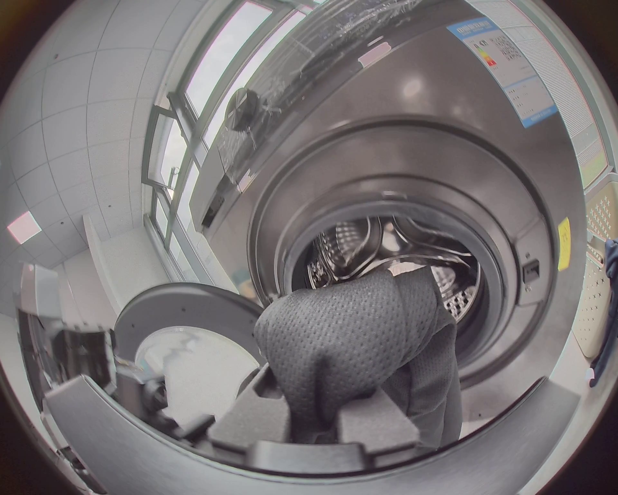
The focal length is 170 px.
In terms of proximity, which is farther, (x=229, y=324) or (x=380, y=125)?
(x=229, y=324)

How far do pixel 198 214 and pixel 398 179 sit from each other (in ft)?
1.20

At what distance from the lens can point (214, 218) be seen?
0.983ft

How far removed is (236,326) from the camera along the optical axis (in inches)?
10.75

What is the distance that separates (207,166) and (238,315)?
0.27 m

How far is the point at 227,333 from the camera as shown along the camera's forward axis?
26.7cm

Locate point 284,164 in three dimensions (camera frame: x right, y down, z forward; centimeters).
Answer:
(-3.0, -9.5, 18.1)

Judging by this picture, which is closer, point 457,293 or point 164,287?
point 164,287

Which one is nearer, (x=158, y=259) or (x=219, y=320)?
(x=219, y=320)

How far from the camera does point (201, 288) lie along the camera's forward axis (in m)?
0.27

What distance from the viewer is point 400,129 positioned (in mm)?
114

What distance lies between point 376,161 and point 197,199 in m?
0.35

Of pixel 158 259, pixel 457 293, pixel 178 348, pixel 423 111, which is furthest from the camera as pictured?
pixel 158 259

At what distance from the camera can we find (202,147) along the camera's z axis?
4.327 feet

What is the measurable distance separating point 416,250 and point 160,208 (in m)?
3.72

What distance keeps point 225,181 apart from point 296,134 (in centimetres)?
14.0

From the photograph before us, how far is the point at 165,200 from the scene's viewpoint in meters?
2.21

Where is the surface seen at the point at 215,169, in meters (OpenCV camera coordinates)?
(-0.156, -0.128, 0.237)

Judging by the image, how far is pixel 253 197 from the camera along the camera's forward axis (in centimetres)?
22.5

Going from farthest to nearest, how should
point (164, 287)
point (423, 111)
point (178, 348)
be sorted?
point (164, 287)
point (178, 348)
point (423, 111)

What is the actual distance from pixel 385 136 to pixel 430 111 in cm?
4.5

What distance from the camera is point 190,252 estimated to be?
2221 millimetres

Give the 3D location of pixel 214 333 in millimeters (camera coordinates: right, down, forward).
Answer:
(-176, 158, 260)
